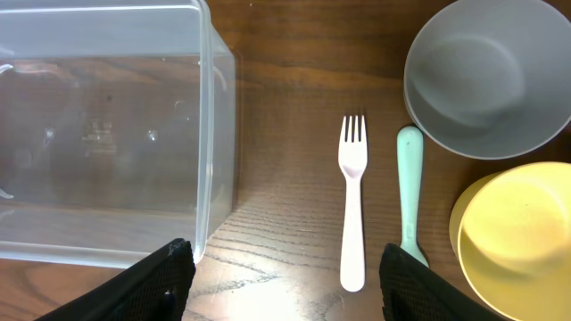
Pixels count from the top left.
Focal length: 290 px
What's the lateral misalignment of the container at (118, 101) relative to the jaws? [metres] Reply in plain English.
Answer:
Measured sideways from the fingers, the position of the container at (118, 101) is 0.171 metres to the left.
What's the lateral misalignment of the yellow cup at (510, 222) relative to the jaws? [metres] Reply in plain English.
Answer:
Measured sideways from the fingers, the position of the yellow cup at (510, 222) is 0.198 metres to the right.
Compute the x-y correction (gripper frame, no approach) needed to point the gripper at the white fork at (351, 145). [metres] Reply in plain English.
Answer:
To line the gripper up with the white fork at (351, 145) in its own frame, it should move 0.062 metres to the right and 0.027 metres down.
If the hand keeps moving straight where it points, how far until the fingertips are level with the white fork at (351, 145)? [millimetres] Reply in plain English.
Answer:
Counting only the direction the gripper points, the white fork at (351, 145) is ahead of the jaw tips by 174 millimetres.
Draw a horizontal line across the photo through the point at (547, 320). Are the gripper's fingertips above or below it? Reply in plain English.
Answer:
In the photo, the gripper's fingertips are above the point at (547, 320).
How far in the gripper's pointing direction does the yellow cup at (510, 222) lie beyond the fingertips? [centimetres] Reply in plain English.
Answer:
Along where the gripper points, the separation between its tips and the yellow cup at (510, 222) is 13.4 centimetres.
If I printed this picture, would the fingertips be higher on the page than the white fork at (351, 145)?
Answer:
No.
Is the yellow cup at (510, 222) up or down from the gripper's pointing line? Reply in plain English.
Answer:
For pointing at the yellow cup at (510, 222), the required vertical shift in the gripper frame is down.
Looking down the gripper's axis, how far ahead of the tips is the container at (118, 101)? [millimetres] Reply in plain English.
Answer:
Measured along the approach axis, the fingertips are short of the container at (118, 101) by 222 millimetres.
